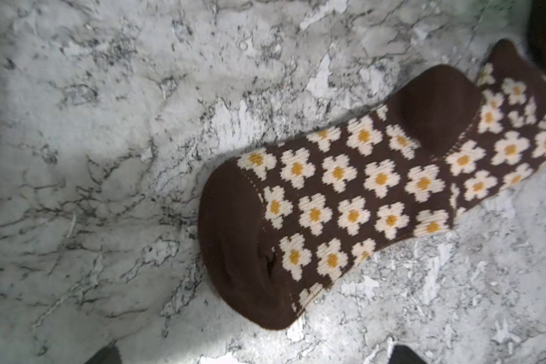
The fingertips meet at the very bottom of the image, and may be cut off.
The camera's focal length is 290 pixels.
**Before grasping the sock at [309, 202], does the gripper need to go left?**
No

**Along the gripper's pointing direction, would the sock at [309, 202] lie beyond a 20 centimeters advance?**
No

